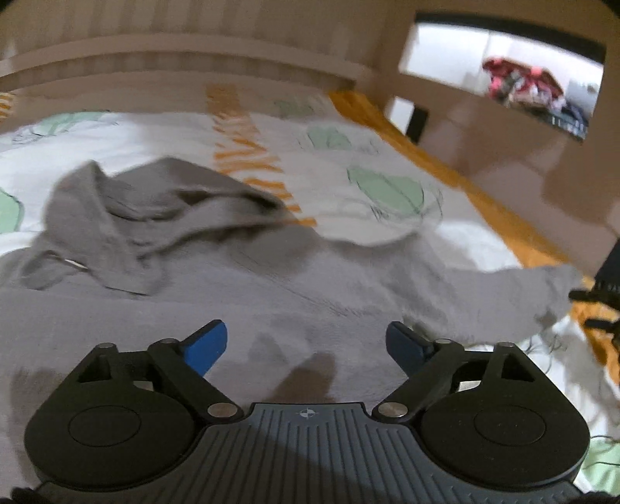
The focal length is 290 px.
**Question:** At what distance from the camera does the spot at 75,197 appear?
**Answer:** 20.6 cm

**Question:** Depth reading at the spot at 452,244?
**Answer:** 38.3 cm

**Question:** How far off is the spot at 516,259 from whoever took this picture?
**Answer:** 37.2 cm

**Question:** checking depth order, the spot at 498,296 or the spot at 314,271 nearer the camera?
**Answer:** the spot at 314,271

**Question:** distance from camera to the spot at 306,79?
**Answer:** 92.0 cm

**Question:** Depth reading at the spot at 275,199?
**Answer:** 27.2 cm

